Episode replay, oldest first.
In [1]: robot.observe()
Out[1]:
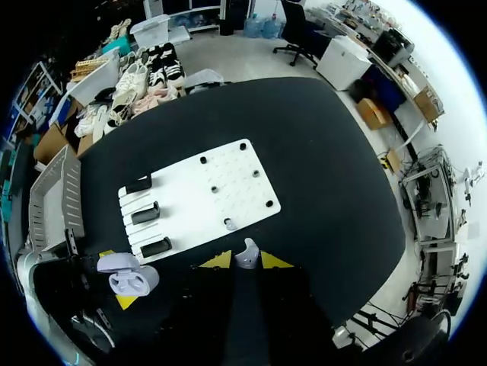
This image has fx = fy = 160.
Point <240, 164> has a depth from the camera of 301mm.
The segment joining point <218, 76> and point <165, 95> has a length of 1067mm.
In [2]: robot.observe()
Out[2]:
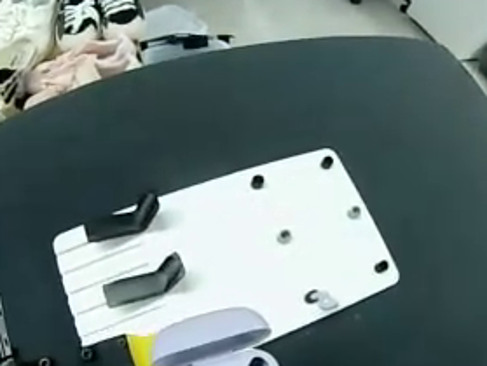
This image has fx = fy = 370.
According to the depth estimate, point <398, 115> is 458mm from the camera.
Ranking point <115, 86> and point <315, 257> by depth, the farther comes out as point <115, 86>.
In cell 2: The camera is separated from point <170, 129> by 392mm.
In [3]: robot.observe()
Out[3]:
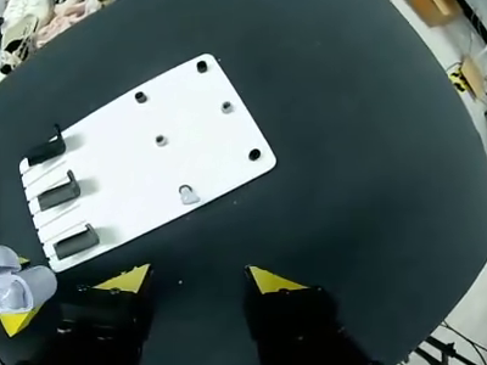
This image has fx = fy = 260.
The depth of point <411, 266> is 281mm.
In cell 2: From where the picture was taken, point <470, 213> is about 402mm away.
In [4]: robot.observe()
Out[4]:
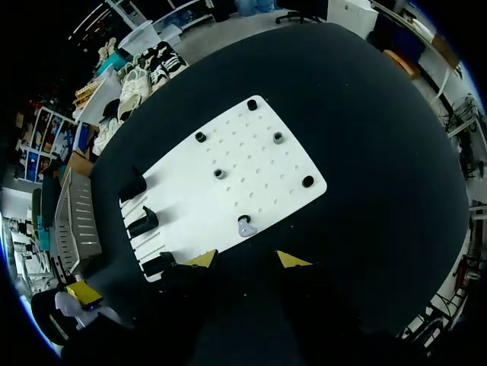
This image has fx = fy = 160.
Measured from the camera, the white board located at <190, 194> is 197mm away.
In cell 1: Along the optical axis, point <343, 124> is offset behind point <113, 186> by 113mm.
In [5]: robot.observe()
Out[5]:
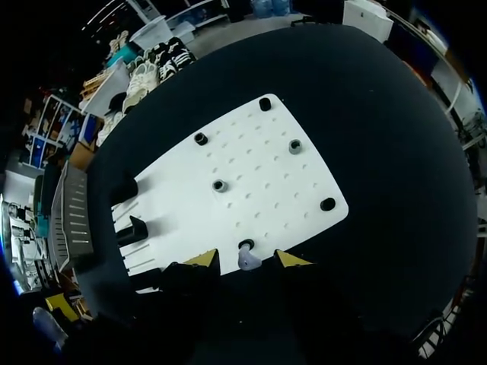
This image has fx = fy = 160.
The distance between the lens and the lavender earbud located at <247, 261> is 109mm.
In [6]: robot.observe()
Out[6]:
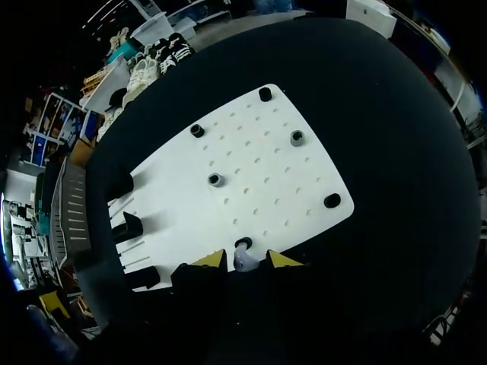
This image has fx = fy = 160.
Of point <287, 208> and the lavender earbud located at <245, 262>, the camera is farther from point <287, 208>.
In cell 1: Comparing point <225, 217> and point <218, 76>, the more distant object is point <218, 76>.
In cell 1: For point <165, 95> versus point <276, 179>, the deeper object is point <165, 95>.
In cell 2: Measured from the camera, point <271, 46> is 488mm away.
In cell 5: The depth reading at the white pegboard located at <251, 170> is 154mm.
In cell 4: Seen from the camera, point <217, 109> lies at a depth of 215mm.
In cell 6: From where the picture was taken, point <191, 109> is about 180mm away.
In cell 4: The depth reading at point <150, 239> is 205mm.
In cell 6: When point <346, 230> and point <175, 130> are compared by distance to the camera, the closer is point <346, 230>.
